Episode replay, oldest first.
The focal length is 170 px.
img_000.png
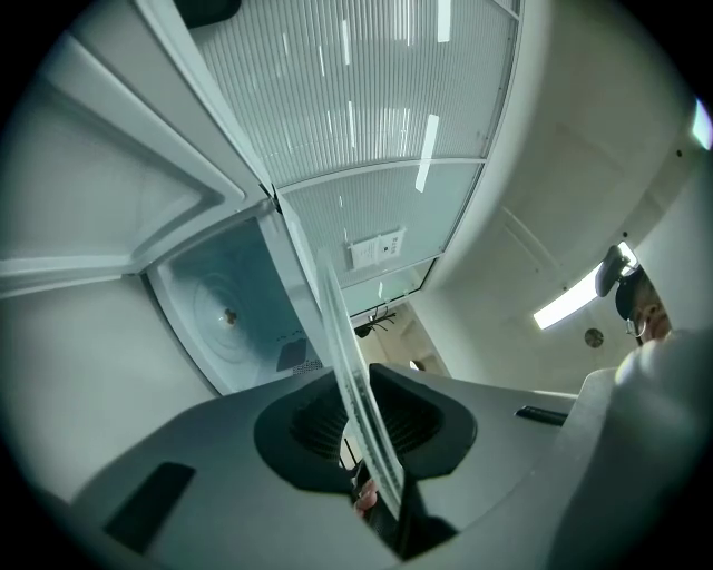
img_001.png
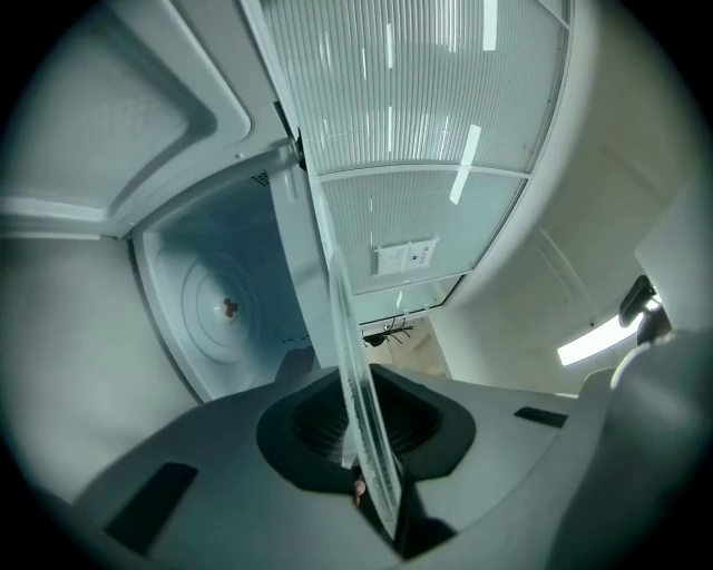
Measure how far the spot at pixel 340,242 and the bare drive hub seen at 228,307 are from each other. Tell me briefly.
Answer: My estimate is 81.3cm.
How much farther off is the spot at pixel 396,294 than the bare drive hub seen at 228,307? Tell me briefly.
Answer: It's 144.7cm deeper.
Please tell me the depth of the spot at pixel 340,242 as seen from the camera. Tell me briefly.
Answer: Roughly 100.9cm.
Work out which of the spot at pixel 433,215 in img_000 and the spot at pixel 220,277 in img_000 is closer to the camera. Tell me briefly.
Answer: The spot at pixel 220,277 in img_000, by the look of it.
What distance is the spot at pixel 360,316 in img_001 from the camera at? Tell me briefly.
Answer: About 202.1cm.
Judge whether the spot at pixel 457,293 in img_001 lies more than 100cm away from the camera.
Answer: Yep
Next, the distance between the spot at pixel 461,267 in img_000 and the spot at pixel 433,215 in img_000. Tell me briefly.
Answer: The distance is about 150.1cm.
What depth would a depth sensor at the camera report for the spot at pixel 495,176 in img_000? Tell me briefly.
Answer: That's 109.0cm.
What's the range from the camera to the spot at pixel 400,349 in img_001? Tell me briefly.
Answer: 444.2cm, roughly.
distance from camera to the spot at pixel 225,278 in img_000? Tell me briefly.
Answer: I'd estimate 34.1cm.
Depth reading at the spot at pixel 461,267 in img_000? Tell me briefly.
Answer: I'd estimate 234.9cm.
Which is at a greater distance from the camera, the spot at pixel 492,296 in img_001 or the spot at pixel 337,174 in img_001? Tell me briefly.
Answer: It would be the spot at pixel 492,296 in img_001.
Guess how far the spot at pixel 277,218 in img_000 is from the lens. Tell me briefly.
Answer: The spot at pixel 277,218 in img_000 sits about 18.5cm away.
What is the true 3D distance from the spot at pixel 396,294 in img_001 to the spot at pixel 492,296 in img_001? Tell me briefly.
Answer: The distance is about 193.5cm.
